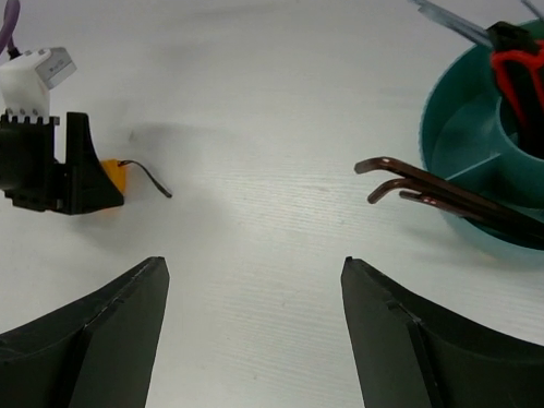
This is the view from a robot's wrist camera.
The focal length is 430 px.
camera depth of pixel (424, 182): 255 mm
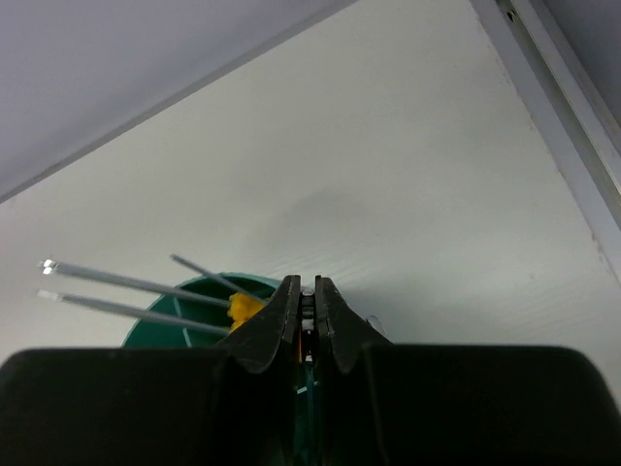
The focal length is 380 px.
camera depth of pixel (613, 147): 242 mm
